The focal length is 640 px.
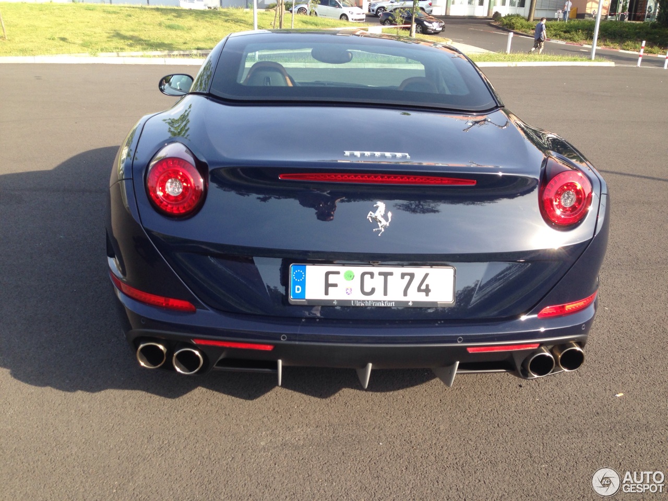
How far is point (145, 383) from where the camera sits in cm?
290

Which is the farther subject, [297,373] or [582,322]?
[297,373]

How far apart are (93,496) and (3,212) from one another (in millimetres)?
3561

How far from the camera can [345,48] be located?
146 inches

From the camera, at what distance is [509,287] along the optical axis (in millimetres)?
2330

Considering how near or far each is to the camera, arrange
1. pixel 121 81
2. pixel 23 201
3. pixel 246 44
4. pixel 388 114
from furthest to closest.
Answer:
pixel 121 81 > pixel 23 201 > pixel 246 44 > pixel 388 114

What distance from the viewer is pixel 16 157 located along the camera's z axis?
6.74 m

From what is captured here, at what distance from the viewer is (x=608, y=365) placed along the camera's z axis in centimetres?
318

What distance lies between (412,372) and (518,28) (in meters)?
43.9

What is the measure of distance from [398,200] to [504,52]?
2430 centimetres

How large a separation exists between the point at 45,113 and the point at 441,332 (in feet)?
28.6

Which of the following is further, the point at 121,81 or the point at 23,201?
the point at 121,81

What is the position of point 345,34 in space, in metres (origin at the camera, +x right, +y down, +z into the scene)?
(0.08, -1.41, 4.16)

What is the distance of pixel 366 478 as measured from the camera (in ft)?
7.71

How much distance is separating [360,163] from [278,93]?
947 mm

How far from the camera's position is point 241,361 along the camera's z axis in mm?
2428

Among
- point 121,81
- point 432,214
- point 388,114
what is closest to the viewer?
point 432,214

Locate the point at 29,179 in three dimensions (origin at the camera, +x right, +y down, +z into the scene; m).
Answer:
(-2.86, -0.67, 5.99)

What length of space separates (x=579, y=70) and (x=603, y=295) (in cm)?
1759

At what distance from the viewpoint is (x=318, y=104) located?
291cm

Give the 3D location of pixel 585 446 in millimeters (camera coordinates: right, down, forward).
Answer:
(1010, 788, 2559)

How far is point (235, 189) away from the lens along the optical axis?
2.26 meters
